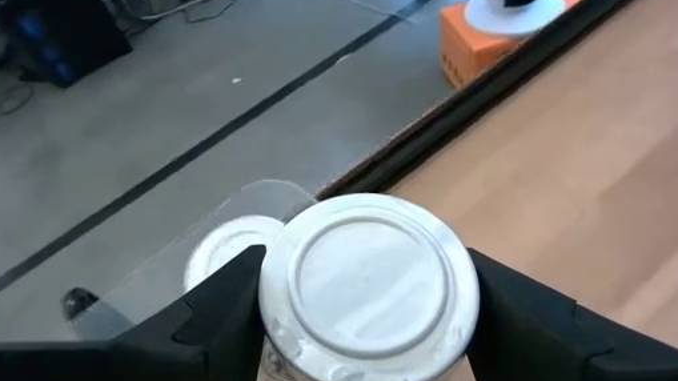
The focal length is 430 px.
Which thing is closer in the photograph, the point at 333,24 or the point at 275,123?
the point at 275,123

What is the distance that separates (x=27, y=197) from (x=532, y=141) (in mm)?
2065

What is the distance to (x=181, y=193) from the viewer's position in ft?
5.20

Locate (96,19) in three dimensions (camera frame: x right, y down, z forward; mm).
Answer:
(-1312, -926, 2231)

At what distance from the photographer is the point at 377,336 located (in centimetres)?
8.0

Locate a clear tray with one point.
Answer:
(165, 275)

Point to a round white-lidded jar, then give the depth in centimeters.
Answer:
[366, 291], 8.5 centimeters

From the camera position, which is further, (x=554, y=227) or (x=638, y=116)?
(x=638, y=116)

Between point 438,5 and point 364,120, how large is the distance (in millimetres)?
840

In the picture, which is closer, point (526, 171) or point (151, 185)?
point (526, 171)

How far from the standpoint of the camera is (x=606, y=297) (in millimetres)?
237

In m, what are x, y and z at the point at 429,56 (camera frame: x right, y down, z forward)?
(0.377, -0.564, 1.848)

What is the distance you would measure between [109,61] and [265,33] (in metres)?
0.95

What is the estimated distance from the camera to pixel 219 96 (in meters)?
1.95

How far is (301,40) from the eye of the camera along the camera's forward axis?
212.9cm

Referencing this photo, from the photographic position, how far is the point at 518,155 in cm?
30.7

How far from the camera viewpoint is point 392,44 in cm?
195.4

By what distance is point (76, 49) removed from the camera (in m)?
2.24

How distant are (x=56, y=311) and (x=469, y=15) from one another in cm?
167.6
